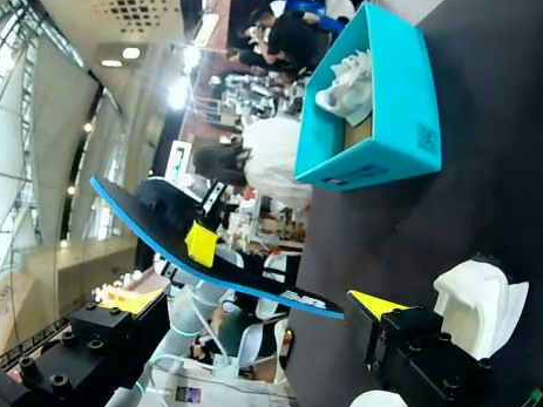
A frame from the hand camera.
Distance from camera: which is greater, the surface at column 187, row 46 or the surface at column 291, row 9?
the surface at column 187, row 46
Report the depth value at the surface at column 85, row 268.
4.72 m
The surface at column 49, row 273 or the surface at column 354, row 385, farther from camera?
the surface at column 49, row 273
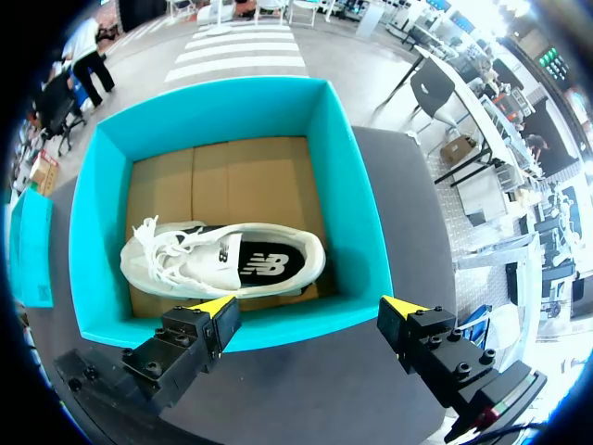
Distance from camera: which is greater, the surface at column 347, row 146 or the surface at column 284, row 258?
the surface at column 284, row 258
Report the depth value at the surface at column 298, row 372.
0.25 m
The surface at column 375, row 182 or the surface at column 296, row 293, farther from camera?
the surface at column 375, row 182
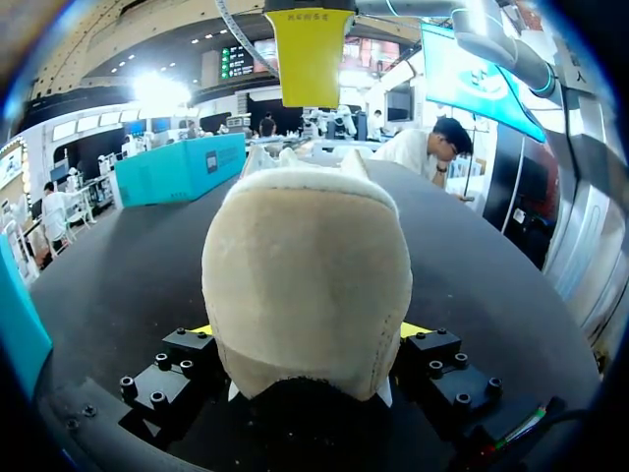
Distance from camera: which is greater, the surface at column 234, row 170 or the surface at column 190, row 89?
the surface at column 190, row 89
Report the depth value at the surface at column 409, row 162.
1.00 m
The surface at column 220, row 124 or the surface at column 287, row 223, farther from camera?
the surface at column 220, row 124
